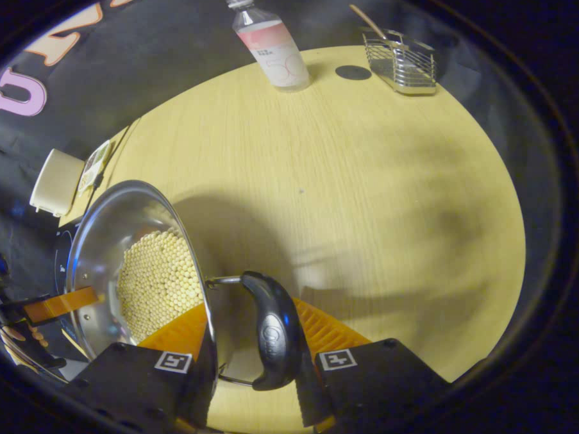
camera range to pixel (365, 165):
19.2 cm
deeper object, pixel (176, 131) vs pixel (415, 240):
Pixel (176, 131)
which farther pixel (220, 74) or pixel (122, 190):
Pixel (220, 74)
distance from camera to pixel (274, 191):
20.9 cm
pixel (161, 227) range from camera:
21.1 cm
pixel (161, 227) / pixel (220, 74) distance:
38.7 cm
